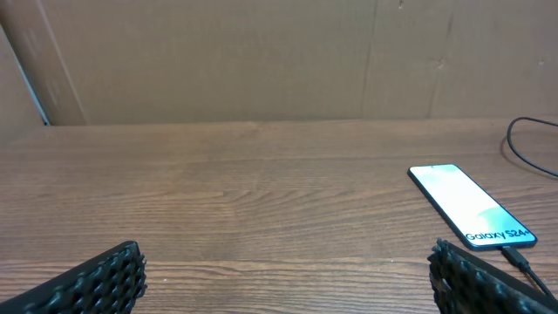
How far away along the pointing direction is the phone at [485, 226] from the gripper fingertips?
Answer: 0.183 m
What direction, left or right, puts the gripper in line with the phone at [485, 226]?
Answer: right
